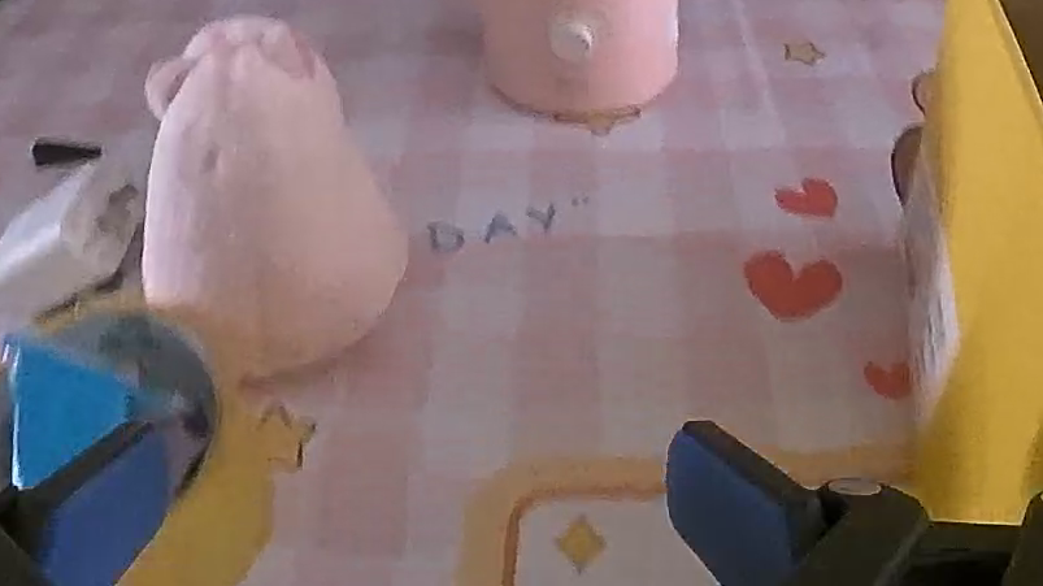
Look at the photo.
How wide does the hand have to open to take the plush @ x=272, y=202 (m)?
0.073m wide.
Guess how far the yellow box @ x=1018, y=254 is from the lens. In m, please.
I'd estimate 0.181m.
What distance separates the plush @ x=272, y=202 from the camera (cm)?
The depth is 27.4cm.
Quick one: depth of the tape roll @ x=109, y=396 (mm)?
Its depth is about 225mm.
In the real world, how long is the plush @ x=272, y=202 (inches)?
4.1in or so.
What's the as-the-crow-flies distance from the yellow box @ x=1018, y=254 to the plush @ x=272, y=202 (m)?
The distance is about 0.195m.
